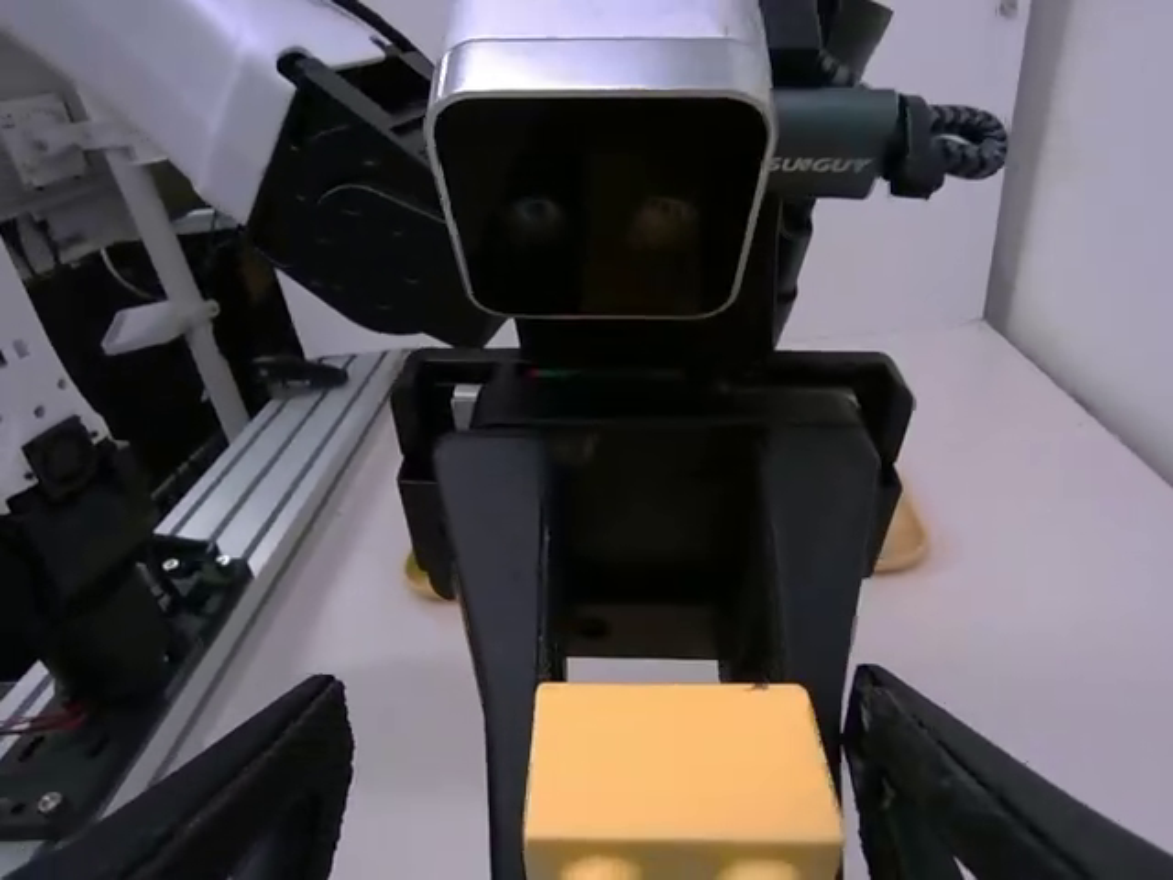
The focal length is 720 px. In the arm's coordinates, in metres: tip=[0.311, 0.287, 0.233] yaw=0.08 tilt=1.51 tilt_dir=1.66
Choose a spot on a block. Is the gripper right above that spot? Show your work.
Block: at (682, 780)
Spot straight below the gripper: below the image
Offset right in the image ≈ 0.010 m
Offset up in the image ≈ -0.018 m, after correcting for the viewing angle (in raw pixels, the point is above the landing spot)
Image right, in the arm's axes = (cos(yaw), sin(yaw)) = (cos(0.08), sin(0.08)) = (0.997, 0.080)
Image up, in the arm's axes = (-sin(yaw), cos(yaw)) = (-0.080, 0.997)
Move = offset right · image right + offset up · image up = 0.010 · (0.997, 0.080) + (-0.018) · (-0.080, 0.997) = (0.011, -0.017) m
Target = tip + move = (0.311, 0.287) + (0.011, -0.017) = (0.322, 0.270) m
Length of the move = √(0.011² + (-0.017)²) = 0.02025 m
Lined up (within 0.02 m)? 0.02025 ≥ 0.02, so no
